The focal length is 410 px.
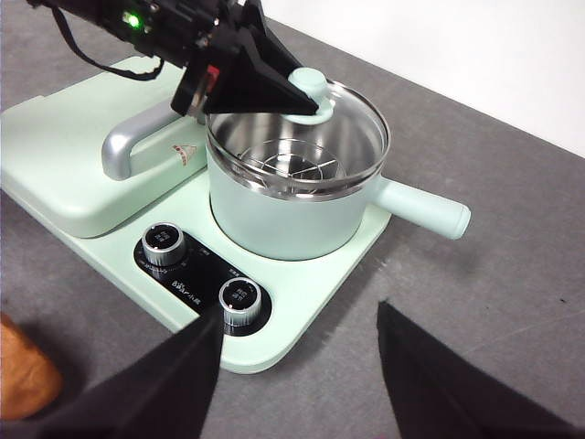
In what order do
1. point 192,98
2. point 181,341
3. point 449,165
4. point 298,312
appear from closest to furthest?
point 181,341, point 192,98, point 298,312, point 449,165

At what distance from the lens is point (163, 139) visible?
380 millimetres

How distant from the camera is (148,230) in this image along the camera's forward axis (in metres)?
0.345

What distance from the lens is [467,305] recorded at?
0.427m

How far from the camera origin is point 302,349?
0.374 m

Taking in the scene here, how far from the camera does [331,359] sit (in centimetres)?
37.2

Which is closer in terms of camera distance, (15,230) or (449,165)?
(15,230)

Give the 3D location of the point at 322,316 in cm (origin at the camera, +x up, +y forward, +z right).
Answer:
(-9.6, 39.8, 2.2)

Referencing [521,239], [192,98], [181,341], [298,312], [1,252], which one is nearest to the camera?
[181,341]

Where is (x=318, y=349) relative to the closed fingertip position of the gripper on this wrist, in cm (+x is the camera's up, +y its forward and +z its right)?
(-9.1, 25.3, 1.6)

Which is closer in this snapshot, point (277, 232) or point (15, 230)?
point (277, 232)

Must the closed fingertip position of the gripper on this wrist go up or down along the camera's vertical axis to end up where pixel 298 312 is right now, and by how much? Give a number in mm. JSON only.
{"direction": "down", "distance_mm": 48}

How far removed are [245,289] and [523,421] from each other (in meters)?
0.270

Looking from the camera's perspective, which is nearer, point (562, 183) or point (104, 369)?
point (104, 369)

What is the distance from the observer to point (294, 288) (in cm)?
35.0

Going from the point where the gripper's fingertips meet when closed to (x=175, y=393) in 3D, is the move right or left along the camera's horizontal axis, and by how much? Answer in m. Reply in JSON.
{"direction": "left", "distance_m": 0.027}

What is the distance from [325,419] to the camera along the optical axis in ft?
1.110

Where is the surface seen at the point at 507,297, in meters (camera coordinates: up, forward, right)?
(-0.084, 0.438, 0.220)

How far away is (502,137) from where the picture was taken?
630 millimetres

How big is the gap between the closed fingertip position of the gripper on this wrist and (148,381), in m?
0.053

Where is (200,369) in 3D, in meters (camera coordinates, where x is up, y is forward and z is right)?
(-0.036, 0.099, -0.024)

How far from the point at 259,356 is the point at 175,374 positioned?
23.6 centimetres

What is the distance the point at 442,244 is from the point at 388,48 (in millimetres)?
391

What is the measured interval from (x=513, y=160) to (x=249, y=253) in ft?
1.422

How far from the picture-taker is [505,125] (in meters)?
0.652

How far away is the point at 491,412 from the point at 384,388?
316 mm
